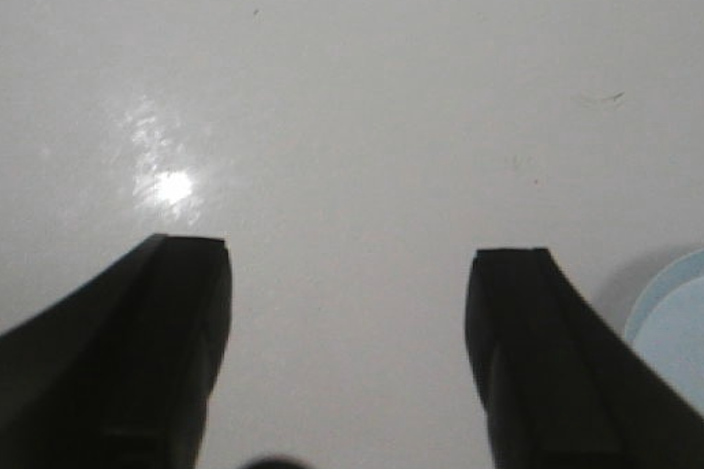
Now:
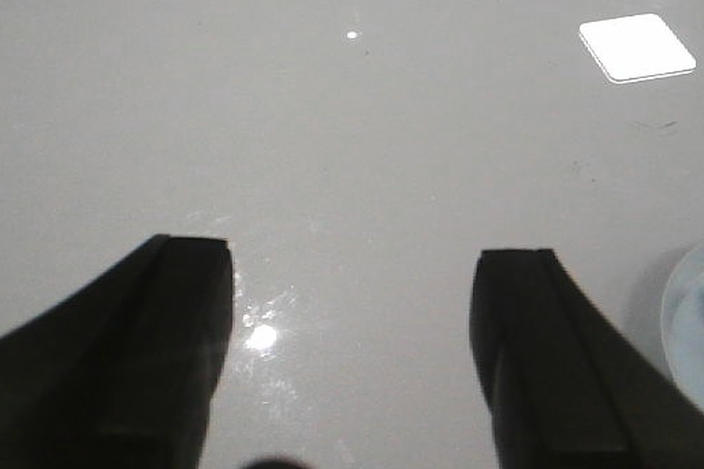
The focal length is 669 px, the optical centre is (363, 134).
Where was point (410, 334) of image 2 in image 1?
[340, 418]
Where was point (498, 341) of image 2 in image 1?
on the gripper
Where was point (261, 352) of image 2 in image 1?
hidden
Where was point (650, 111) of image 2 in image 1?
[595, 77]
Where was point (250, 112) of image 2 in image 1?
[114, 112]
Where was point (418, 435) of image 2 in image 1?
out of view
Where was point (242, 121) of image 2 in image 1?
[105, 126]
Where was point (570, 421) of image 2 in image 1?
on the gripper
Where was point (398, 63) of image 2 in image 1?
[298, 23]
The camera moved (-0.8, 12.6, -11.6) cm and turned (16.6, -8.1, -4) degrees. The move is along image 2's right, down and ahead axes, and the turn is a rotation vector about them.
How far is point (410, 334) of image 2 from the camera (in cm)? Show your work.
Match in image 1: (340, 418)
Lens distortion: small
Without the rotation = (340, 418) rotated by (-16.6, 8.1, 4) degrees = (409, 690)
Parallax in y = 690 - 334 = 356 px
Pixels from centre = 690 - 134 = 556 px
Depth = (focal length × move down - pixels from centre × move ahead) / parallax = (669 × 12.6 - 556 × (-11.6)) / 356 = (8429.4 - (-6449.6)) / 356 = 14879 / 356 = 41.8 cm
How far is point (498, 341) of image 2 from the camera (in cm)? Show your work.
Match in image 1: it moves with the camera, so can't triangulate
Estimated depth ≈ 9.4 cm
